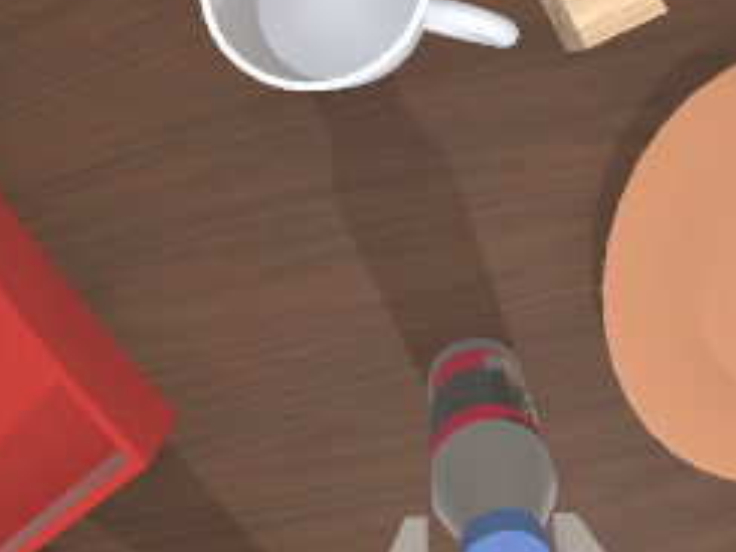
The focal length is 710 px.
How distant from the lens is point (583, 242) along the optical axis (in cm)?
33.3

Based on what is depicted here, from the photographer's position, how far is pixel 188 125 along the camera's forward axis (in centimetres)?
33.2

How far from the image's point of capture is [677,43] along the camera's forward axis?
0.994 ft

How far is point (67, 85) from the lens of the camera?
0.330 metres

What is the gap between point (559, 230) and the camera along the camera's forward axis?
33.3 cm

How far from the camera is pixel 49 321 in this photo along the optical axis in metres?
0.327

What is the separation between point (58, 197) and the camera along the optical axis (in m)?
0.346
